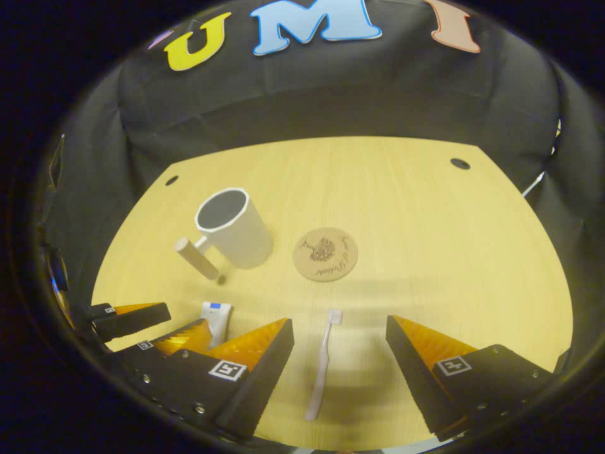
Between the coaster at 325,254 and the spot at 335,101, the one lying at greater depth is the spot at 335,101.
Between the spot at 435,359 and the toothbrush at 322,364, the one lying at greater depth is the toothbrush at 322,364.
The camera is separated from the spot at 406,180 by 36.0 cm.
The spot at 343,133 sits 56.1 cm from the camera.
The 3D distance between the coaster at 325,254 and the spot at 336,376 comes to 17.0 cm.
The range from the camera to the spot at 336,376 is 16.0 cm.
